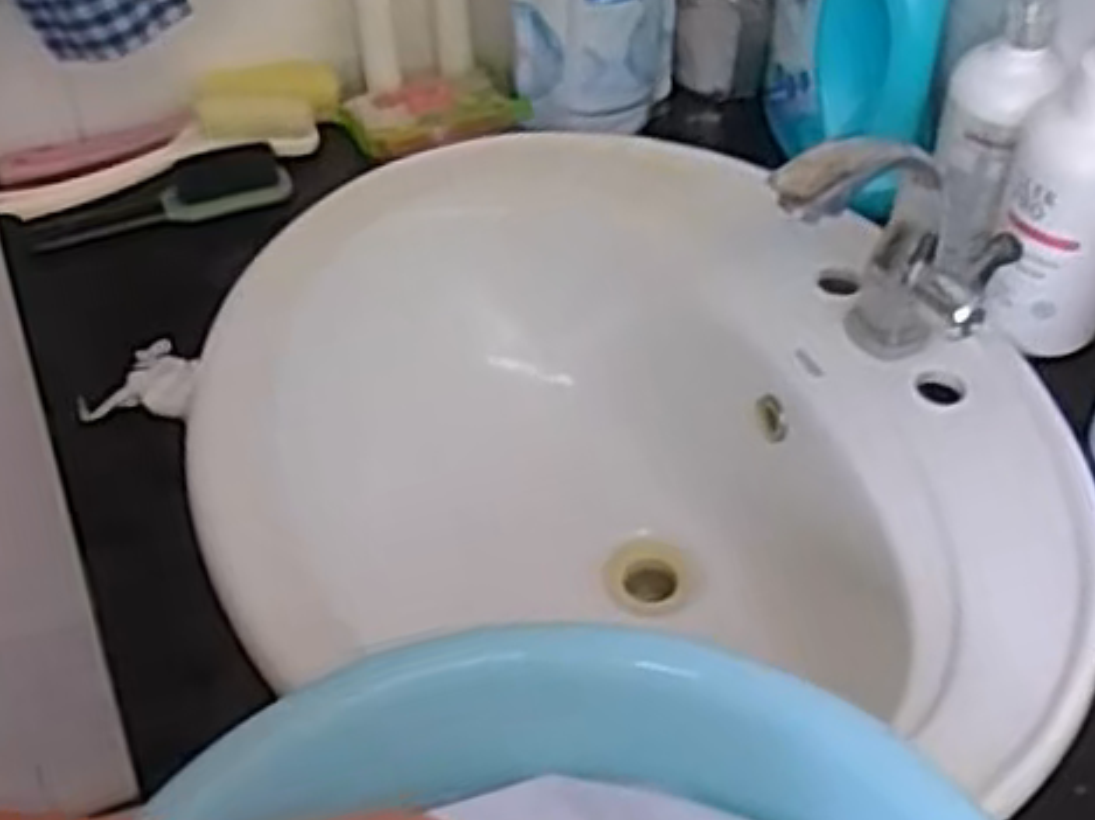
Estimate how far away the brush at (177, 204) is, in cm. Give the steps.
Opposite edges: (27, 232), (290, 168)
True span parallel to the image plane ≈ 17.3 cm
Span in the image = √((290 − 27)² + (232 − 168)²) = 271 px
Focal length ≈ 1440 px
Depth = focal length × true span ÷ span in the image = 1440 × 17.3 ÷ 271 = 91.9 cm
